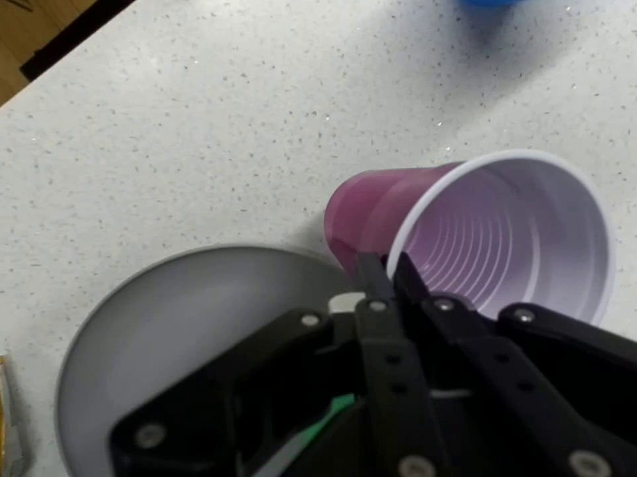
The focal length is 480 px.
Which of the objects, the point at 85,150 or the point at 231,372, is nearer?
the point at 231,372

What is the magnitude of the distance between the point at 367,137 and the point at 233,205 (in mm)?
103

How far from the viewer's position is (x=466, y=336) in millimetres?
113

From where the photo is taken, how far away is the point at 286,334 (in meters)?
0.114

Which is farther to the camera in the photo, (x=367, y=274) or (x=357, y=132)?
(x=357, y=132)

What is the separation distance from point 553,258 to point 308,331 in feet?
0.413

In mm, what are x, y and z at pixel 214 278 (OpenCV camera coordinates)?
(-72, 28, 334)

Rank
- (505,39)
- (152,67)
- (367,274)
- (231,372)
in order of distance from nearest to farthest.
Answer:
1. (231,372)
2. (367,274)
3. (152,67)
4. (505,39)

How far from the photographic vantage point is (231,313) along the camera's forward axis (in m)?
0.345

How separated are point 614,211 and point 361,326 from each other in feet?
1.078

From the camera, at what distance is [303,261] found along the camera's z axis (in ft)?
1.096

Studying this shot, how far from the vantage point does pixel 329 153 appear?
0.330 metres

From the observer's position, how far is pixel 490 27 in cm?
32.5

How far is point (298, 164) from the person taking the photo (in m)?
0.329

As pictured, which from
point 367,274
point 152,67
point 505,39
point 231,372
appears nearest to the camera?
point 231,372

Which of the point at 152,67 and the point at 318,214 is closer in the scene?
the point at 152,67

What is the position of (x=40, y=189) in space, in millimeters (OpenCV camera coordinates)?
(-183, -33, 311)

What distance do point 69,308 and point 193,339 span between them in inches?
3.50

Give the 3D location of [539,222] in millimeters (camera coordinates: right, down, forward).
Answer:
(88, -7, 198)

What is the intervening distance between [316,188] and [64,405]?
23.4 cm

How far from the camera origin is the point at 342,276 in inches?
13.38

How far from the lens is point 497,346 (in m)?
0.103

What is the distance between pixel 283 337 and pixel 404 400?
0.037 metres
